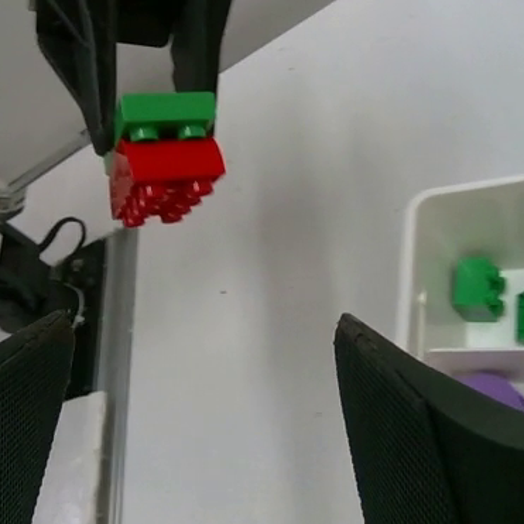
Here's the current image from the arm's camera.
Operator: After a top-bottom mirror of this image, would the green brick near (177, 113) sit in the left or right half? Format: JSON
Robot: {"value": "left"}
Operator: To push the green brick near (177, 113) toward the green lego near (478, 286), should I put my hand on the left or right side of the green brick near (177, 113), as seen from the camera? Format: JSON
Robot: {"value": "left"}
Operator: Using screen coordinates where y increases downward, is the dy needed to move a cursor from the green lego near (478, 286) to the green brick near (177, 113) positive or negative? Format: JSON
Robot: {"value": "negative"}
